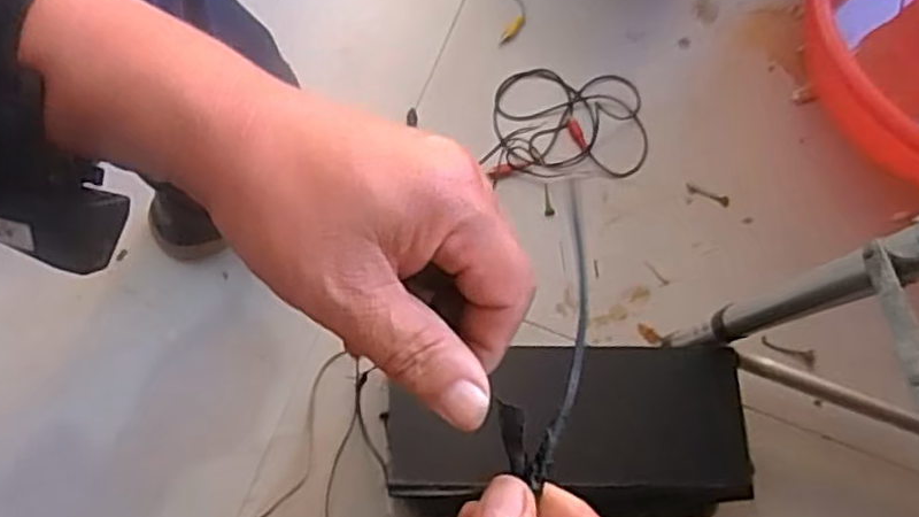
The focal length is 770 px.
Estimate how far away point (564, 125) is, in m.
0.811
